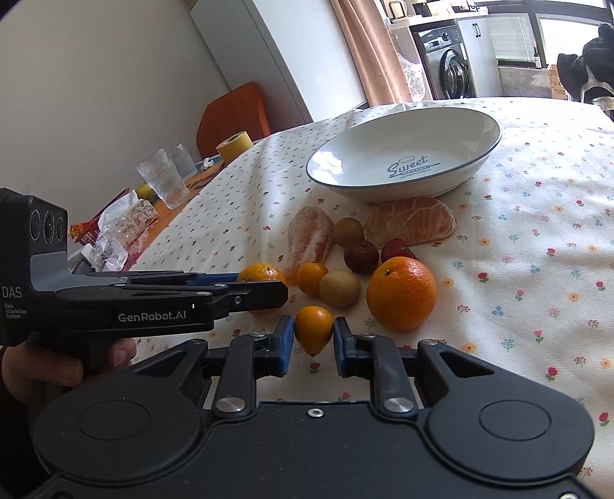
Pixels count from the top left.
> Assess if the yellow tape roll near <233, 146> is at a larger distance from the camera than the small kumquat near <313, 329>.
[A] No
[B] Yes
[B]
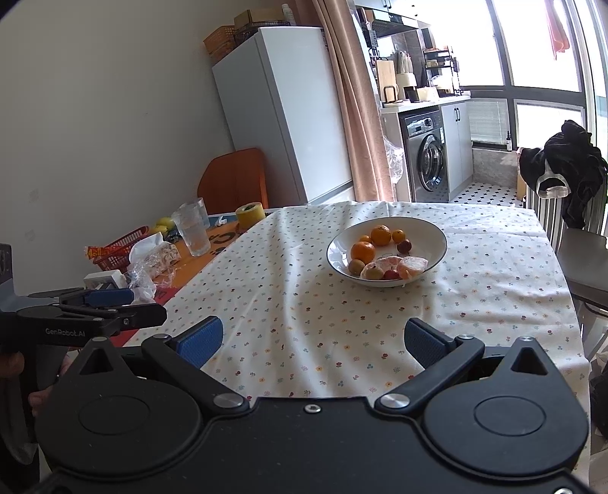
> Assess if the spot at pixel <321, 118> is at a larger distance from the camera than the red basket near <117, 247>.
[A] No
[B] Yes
[B]
